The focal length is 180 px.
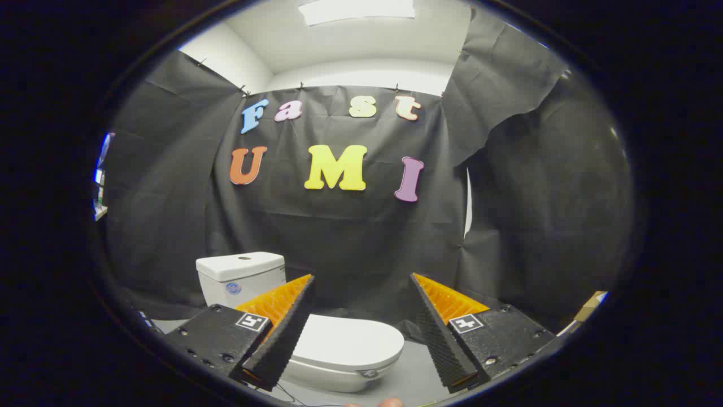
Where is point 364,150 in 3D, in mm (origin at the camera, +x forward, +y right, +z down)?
(1160, -18, -431)

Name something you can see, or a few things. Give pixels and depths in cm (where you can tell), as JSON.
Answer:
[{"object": "white tank", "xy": [239, 277], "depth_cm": 39.5}, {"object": "person", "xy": [390, 403]}]

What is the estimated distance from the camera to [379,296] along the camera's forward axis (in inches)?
44.95

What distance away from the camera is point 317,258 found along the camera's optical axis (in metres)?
1.14

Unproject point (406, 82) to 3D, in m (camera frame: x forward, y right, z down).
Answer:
(1.247, 0.366, -1.293)

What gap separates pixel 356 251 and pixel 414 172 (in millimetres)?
711

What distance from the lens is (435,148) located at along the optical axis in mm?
1182

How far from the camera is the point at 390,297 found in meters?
1.14

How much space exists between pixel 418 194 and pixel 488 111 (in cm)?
76.7

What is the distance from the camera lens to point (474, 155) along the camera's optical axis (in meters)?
0.90

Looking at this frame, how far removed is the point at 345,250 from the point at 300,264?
0.34 meters

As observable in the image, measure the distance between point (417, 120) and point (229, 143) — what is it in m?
1.57

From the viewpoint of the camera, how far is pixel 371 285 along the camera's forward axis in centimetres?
115.1

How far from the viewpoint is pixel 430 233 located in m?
1.16

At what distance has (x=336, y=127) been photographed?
117.8 centimetres
